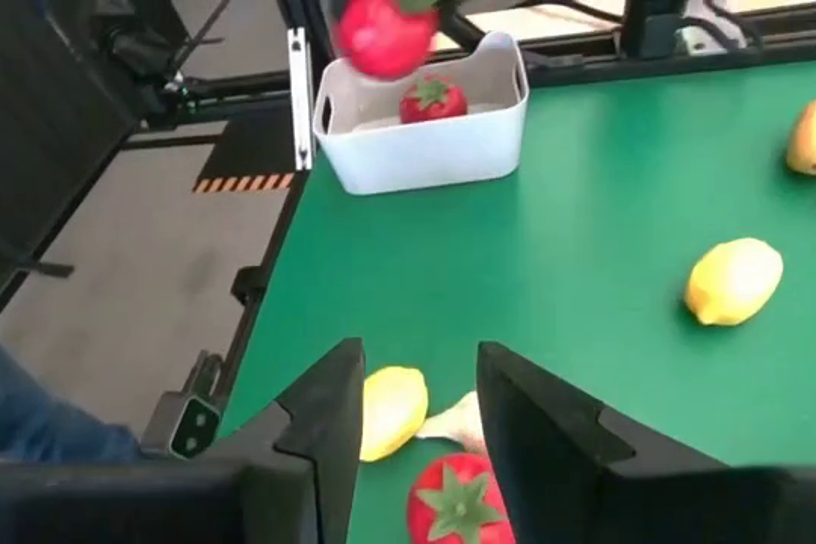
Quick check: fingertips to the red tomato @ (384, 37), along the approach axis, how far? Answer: 24.9 centimeters.
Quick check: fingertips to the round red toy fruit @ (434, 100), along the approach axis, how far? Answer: 40.3 centimeters.
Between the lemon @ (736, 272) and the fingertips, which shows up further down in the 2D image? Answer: The fingertips.
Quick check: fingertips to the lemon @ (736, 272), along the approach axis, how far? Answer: 20.4 centimeters.
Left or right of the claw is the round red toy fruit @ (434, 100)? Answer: Right.
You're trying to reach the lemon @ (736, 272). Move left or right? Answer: Right.
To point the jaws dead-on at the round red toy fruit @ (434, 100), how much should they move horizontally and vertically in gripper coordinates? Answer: Right 4.2 centimeters, up 4.8 centimeters.
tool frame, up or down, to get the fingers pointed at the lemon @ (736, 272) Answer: Down.
